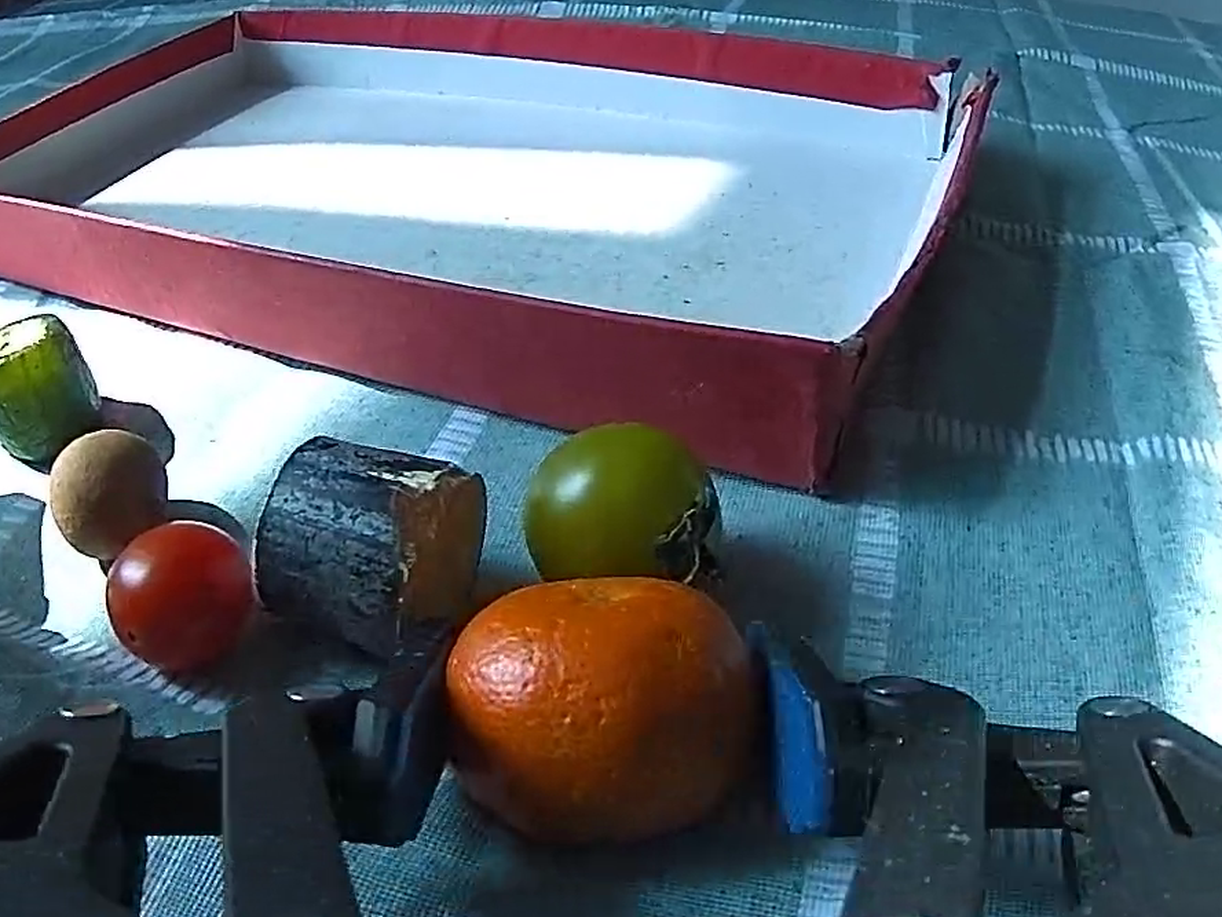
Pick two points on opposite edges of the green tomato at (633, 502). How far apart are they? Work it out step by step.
True span ≈ 3.2 cm
Endpoints: (525, 499), (719, 505)
Span in pixels = √((719 − 525)² + (505 − 499)²) = 194 px
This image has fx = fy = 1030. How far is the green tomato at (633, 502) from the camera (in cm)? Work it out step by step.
Depth = focal length × true span ÷ span in pixels = 1030 × 3.2 ÷ 194 = 17.0 cm
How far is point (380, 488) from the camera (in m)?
0.16
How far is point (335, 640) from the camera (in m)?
0.17
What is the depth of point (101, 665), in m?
0.17
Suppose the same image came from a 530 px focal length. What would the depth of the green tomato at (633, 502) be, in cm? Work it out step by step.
Depth = focal length × true span ÷ span in pixels = 530 × 3.2 ÷ 194 = 8.7 cm
